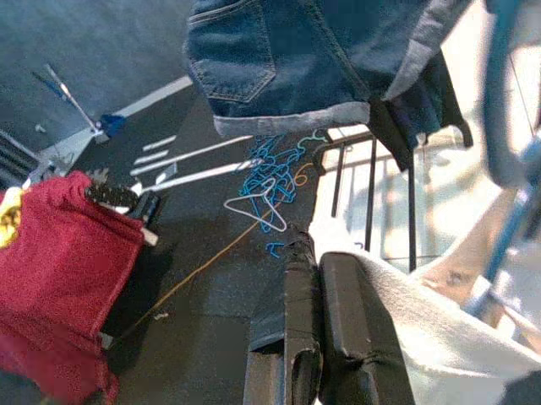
Does the camera see point (450, 184) at a greater distance than point (366, 60)? -> Yes.
quick check: point (23, 361) or point (322, 137) closer to cam? Tell me briefly. -> Pretty sure it's point (23, 361).
Looking at this photo, what's the depth of point (44, 262)? In centimeters, please. Roughly is fine. Tell me briefly. -> I'd estimate 105 cm.
What distance is point (103, 306) from the camera at? In centimeters, please. Roughly is fine. Tell me briefly. -> Around 108 cm.
how far away is point (42, 290) from the camera in this shot
In centimeters, please. Roughly is fine. Tell me briefly. -> It's roughly 101 cm from the lens.
